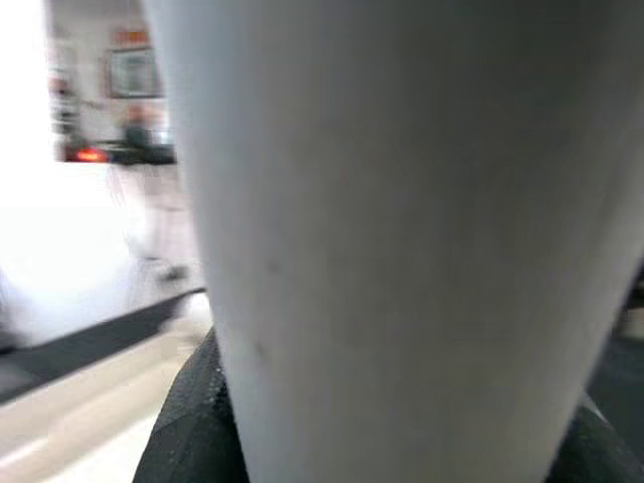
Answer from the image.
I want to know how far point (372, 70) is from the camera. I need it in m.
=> 0.045
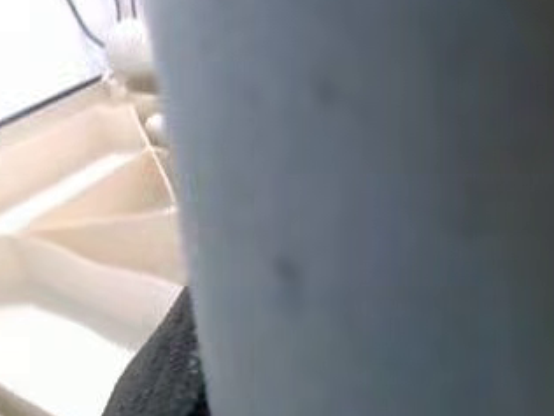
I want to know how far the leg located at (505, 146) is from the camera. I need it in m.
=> 0.047
